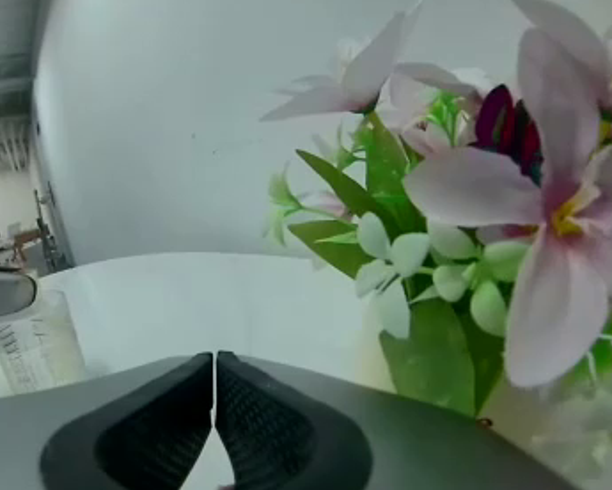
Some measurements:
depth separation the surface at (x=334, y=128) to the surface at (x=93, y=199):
696 millimetres
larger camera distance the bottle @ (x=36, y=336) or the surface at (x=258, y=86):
the surface at (x=258, y=86)
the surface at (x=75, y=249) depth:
1806 millimetres
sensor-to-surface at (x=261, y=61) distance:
322 millimetres
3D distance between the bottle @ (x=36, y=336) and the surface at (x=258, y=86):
387 millimetres
